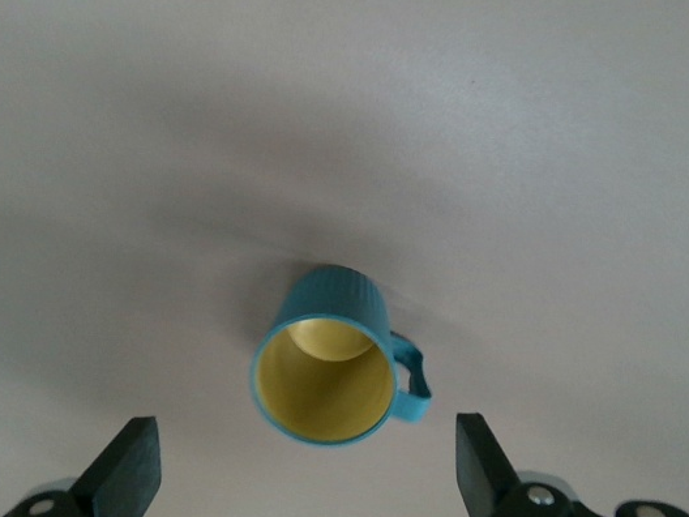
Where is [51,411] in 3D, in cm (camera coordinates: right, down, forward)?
(-24.0, 12.5, 41.4)

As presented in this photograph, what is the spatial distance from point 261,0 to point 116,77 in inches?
4.39

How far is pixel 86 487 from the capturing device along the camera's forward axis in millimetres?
116

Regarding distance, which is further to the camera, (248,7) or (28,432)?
(28,432)

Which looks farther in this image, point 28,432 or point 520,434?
point 28,432

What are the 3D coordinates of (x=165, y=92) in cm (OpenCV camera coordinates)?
(-12.1, -11.3, 33.5)

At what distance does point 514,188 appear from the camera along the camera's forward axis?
338 mm

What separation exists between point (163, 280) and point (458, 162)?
0.749 ft

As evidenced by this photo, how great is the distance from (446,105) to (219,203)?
0.553 feet

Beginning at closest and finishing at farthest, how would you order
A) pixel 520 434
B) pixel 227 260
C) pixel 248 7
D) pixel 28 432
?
pixel 248 7 < pixel 227 260 < pixel 520 434 < pixel 28 432

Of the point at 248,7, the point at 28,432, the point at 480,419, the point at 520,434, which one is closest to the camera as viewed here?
the point at 480,419

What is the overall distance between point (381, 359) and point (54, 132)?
0.908ft

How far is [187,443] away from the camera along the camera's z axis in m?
0.41

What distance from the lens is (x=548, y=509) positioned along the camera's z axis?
0.331 ft

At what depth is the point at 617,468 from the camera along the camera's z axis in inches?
15.51

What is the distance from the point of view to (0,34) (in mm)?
331

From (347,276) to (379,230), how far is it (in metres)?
0.04

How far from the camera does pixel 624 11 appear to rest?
30.3cm

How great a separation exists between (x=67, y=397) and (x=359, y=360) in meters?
0.24

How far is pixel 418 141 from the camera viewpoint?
0.33 m

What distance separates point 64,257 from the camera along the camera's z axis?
1.227 ft

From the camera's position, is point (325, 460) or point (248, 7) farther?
point (325, 460)

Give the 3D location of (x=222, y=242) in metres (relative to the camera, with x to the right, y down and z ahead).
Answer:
(-0.088, -0.012, 0.363)
